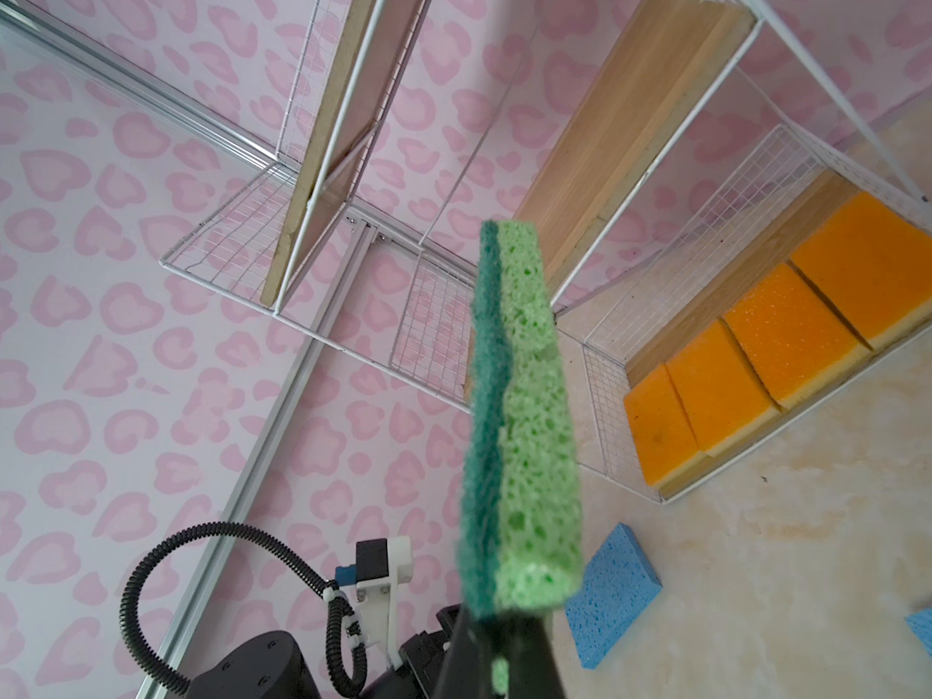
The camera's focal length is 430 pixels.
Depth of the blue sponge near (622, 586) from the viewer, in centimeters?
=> 44.1 cm
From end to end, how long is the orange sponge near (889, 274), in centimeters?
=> 11.2 cm
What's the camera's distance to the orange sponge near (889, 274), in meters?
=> 0.317 m
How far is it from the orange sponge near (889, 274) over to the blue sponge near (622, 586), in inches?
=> 13.4 in
